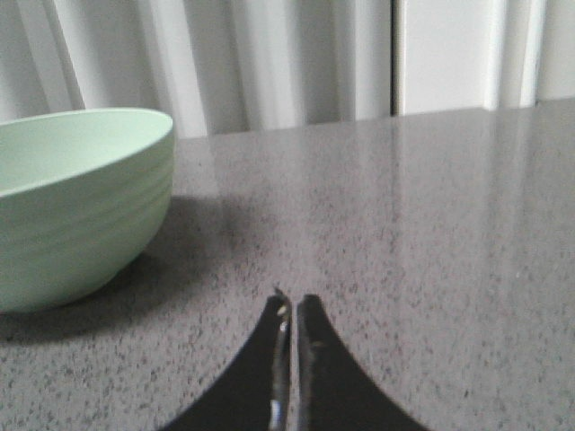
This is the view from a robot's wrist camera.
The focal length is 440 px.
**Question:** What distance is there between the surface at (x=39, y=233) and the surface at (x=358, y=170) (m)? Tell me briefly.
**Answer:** Around 0.306m.

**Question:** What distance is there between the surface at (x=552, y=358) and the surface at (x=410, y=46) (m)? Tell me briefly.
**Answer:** Around 0.472m.

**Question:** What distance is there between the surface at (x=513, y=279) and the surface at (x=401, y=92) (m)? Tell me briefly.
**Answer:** Around 0.409m.

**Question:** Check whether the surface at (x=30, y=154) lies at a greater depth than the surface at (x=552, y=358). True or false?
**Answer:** true

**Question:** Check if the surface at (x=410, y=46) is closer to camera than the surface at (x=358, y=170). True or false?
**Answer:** false

